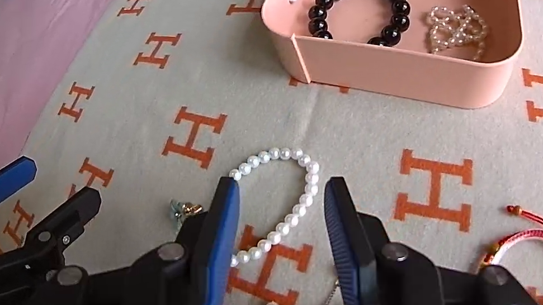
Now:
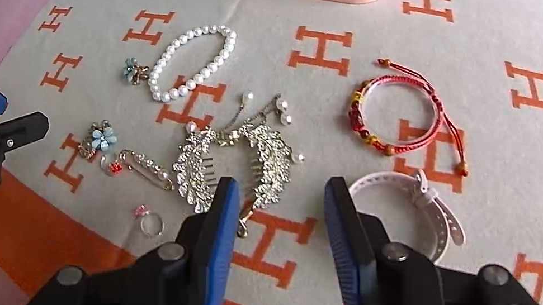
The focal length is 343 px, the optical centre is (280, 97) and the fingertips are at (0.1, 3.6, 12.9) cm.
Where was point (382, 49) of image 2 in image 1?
[509, 187]
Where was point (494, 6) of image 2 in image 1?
out of view
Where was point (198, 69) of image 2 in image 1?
[272, 221]
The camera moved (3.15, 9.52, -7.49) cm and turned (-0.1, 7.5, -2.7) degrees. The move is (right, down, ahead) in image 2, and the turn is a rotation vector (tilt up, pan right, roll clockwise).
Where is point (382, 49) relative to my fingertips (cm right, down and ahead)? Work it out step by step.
Same point in image 1: (509, 187)
Lens distortion: too large to triangulate
Depth ≈ 25.7 cm
Right of the camera ≈ 7.9 cm
Down from the camera ≈ -3.7 cm
Offset = (right, down, depth) - fingertips = (7.9, -3.7, 25.7) - (0.1, 3.6, 12.9) = (7.8, -7.3, 12.8) cm
If I closed now, would that point be between the fingertips? no
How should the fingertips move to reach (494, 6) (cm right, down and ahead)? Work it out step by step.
Same point in image 1: out of view, so can't triangulate
Depth ≈ 26.7 cm
Right of the camera ≈ 19.9 cm
Down from the camera ≈ -8.5 cm
Offset = (right, down, depth) - fingertips = (19.9, -8.5, 26.7) - (0.1, 3.6, 12.9) = (19.8, -12.1, 13.8) cm
If I closed now, would that point be between the fingertips? no
